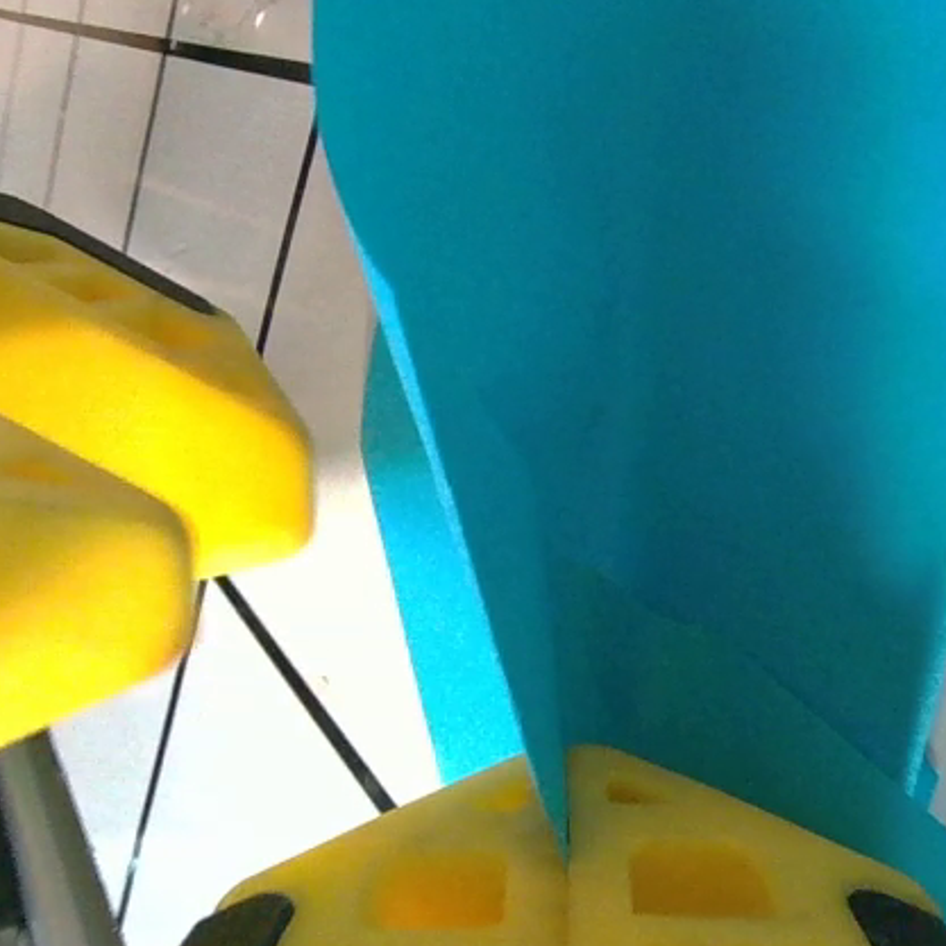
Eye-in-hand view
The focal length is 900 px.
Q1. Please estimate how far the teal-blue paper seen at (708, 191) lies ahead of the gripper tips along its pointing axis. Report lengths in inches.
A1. 1.0 in

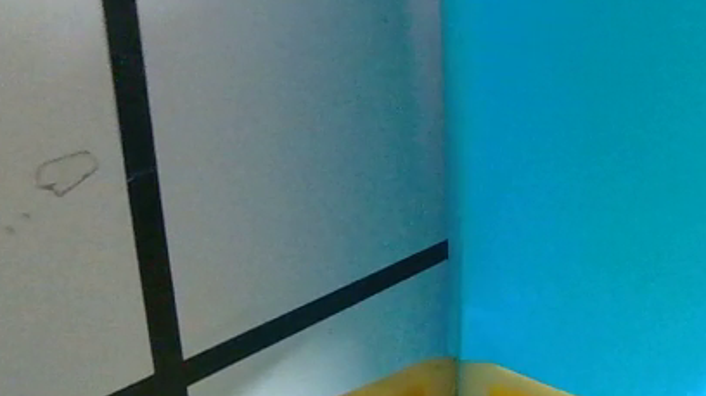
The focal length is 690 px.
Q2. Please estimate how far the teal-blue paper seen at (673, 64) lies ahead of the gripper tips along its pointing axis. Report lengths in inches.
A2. 0.9 in

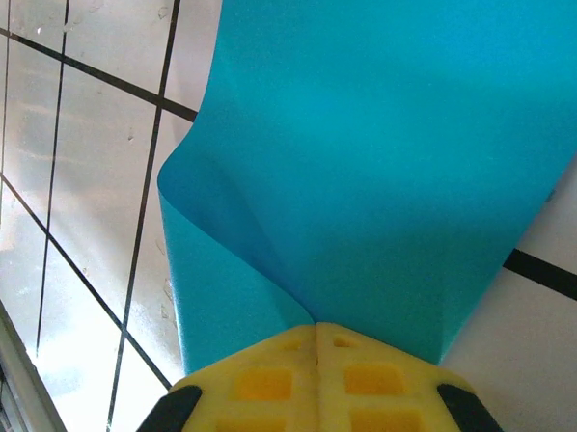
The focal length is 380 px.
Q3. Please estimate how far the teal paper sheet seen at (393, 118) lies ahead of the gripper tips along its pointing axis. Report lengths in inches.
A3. 0.4 in

